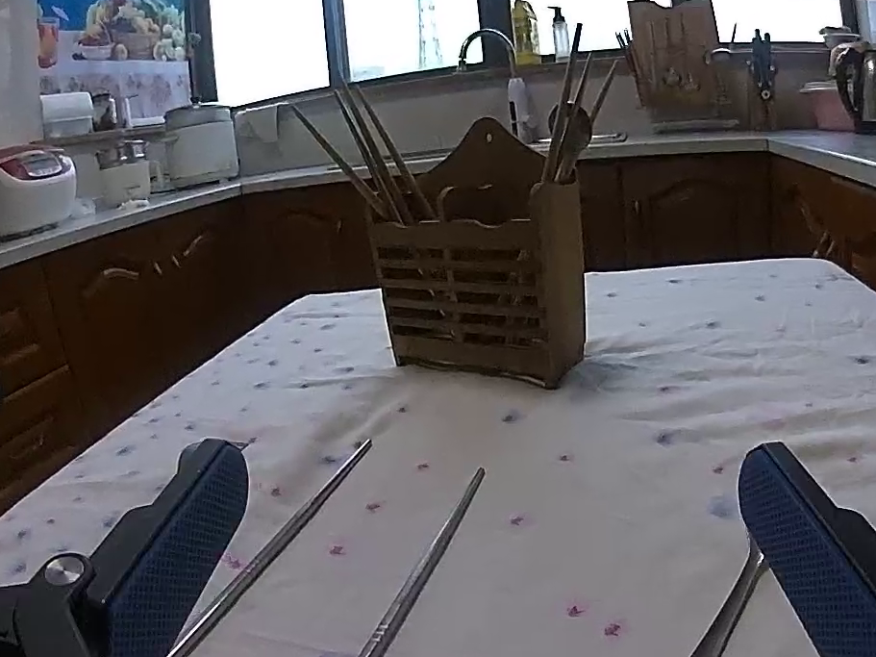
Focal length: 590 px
**Tell me how wide the brownish container at (479, 287) is. In centimeters, please. Just the number.**
14.2

**How far does the camera sit from the brownish container at (479, 287)? In centimeters, please. Just the number.**
37.4

**So how far is the floral cloth at (597, 552) from the brownish container at (479, 287)? In centimeters, please. Just the number.**
19.7

